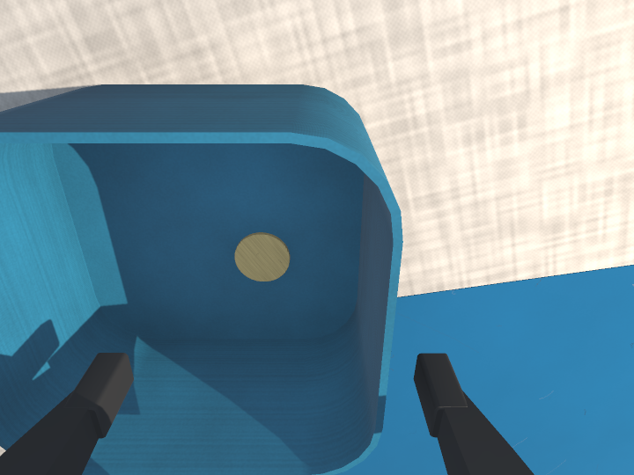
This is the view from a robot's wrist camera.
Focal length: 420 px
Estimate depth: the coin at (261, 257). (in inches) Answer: The coin at (261, 257) appears at a camera distance of 6.5 inches.
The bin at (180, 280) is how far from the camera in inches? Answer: The camera sees the bin at (180, 280) at a depth of 6.9 inches.
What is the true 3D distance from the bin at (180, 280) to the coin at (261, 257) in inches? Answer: From the bin at (180, 280) to the coin at (261, 257) it is 1.5 inches.
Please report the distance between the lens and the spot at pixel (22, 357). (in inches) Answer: The spot at pixel (22, 357) lies at roughly 5.3 inches from the camera.
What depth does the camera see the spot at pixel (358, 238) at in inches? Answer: The distance between the lens and the spot at pixel (358, 238) is 6.5 inches.
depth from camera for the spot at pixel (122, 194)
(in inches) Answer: The distance between the lens and the spot at pixel (122, 194) is 6.1 inches.
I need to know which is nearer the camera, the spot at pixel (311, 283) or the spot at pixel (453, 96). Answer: Of the spot at pixel (453, 96) and the spot at pixel (311, 283), the one nearer the lens is the spot at pixel (453, 96).
